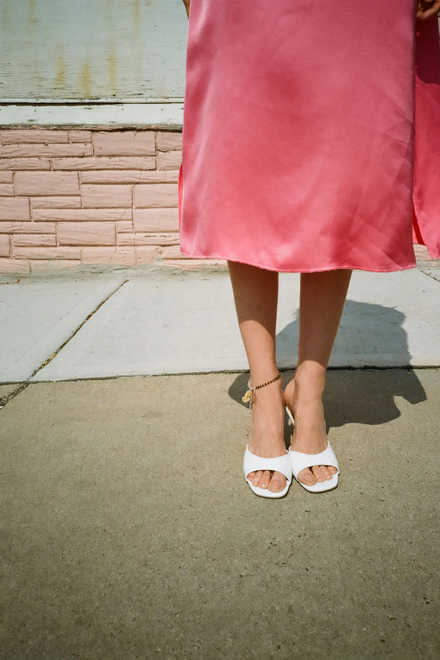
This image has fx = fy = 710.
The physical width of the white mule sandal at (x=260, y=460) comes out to 7.4 centimeters.
